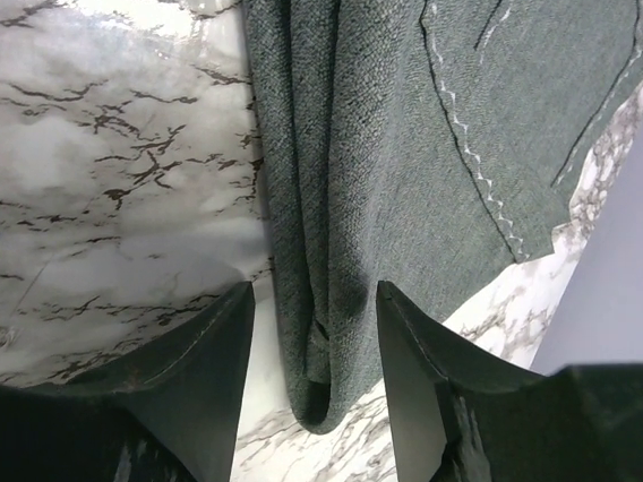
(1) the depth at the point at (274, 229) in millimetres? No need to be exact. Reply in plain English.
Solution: Somewhere near 144 mm.
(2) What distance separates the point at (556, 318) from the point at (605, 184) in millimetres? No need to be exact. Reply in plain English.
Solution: I'd say 163 mm.
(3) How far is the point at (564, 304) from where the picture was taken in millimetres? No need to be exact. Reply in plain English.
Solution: Close to 489 mm.
